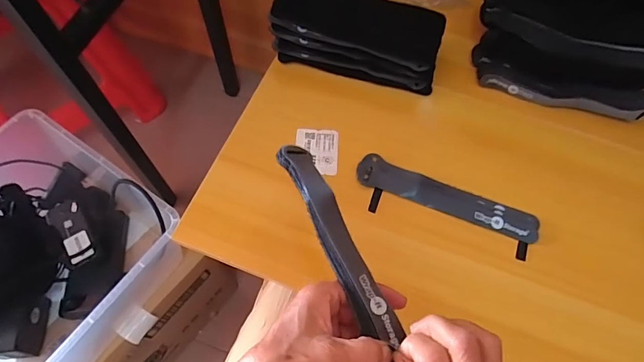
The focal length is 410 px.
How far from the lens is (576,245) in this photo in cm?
43.7

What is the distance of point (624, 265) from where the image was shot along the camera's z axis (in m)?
0.439

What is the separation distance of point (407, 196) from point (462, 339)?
22.3 centimetres

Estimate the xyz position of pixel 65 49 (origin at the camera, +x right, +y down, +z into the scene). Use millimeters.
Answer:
(-330, -169, 527)

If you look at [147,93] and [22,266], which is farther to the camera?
[147,93]

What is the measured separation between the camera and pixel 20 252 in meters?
0.539

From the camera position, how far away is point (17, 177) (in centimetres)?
60.3

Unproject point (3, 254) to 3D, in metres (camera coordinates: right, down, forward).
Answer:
(-0.410, 0.095, 0.527)

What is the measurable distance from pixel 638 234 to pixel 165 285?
612 mm

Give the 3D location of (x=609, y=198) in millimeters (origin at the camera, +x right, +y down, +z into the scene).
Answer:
(330, 20, 470)

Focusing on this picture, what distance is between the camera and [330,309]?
0.292 m

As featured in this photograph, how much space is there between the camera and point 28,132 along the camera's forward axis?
589 millimetres

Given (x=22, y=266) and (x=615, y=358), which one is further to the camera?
(x=22, y=266)

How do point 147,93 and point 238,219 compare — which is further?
point 147,93

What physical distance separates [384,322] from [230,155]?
264 millimetres

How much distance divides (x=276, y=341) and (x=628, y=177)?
0.463 meters

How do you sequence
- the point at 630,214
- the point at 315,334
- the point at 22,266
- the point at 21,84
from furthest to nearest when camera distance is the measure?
the point at 21,84 > the point at 22,266 > the point at 630,214 > the point at 315,334

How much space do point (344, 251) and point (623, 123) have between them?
0.420 metres

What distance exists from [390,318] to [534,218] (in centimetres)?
23.9

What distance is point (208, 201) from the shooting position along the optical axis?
0.441 metres

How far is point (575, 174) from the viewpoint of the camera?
47.4 centimetres

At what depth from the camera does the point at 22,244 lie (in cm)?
54.2

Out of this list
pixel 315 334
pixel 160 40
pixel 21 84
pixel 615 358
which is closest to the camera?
pixel 315 334
